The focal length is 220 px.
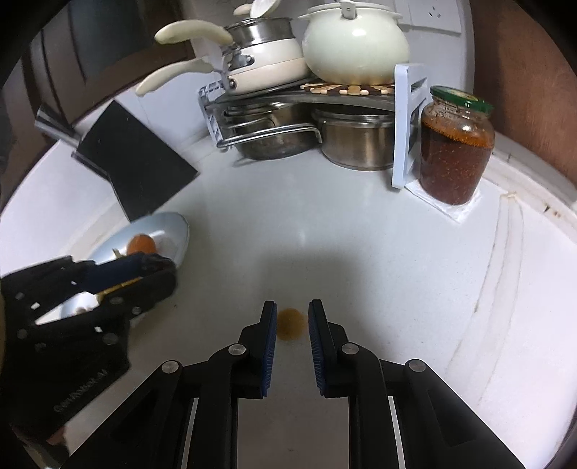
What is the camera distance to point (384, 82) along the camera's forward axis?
220mm

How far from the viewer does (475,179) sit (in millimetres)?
198

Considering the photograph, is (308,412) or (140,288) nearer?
(140,288)

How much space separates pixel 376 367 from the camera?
6.3 centimetres

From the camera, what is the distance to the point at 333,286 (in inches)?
8.13

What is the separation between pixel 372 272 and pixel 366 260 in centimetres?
1.6

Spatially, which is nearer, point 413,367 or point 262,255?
point 413,367

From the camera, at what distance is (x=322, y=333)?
8.7cm

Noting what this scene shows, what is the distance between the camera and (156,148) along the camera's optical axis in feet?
1.03

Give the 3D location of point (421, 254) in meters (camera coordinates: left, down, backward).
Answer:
(-0.138, 0.007, -0.209)

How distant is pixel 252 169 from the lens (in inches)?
15.15

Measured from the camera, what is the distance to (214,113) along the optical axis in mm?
390

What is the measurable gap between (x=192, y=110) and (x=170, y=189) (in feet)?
0.69

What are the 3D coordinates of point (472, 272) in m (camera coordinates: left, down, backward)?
(-0.194, 0.026, -0.178)

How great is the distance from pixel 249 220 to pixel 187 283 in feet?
0.38

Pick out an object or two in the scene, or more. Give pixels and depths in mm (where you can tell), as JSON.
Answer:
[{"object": "small yellow fruit", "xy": [290, 324]}, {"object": "counter", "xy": [325, 235], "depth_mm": 251}]

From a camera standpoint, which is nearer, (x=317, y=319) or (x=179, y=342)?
(x=317, y=319)

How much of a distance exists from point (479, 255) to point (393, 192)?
0.14 metres
